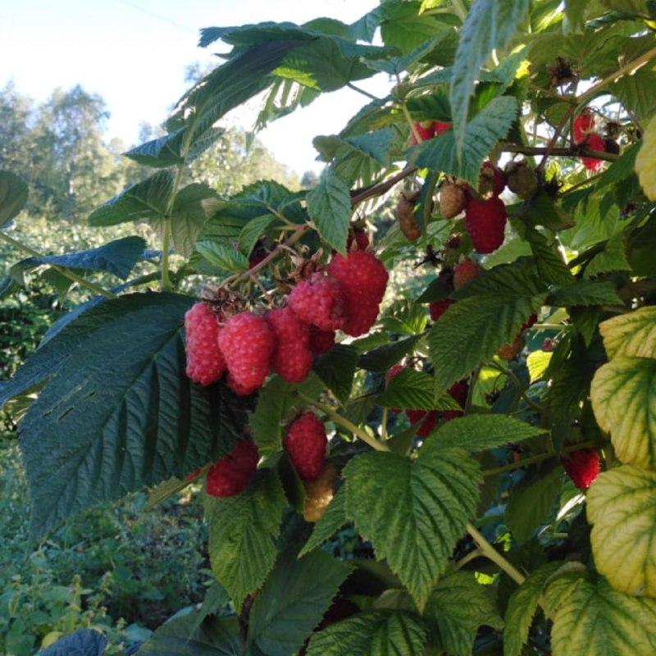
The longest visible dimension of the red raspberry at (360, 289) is 2.5 centimetres.
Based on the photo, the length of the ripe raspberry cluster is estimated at 6.5 centimetres.
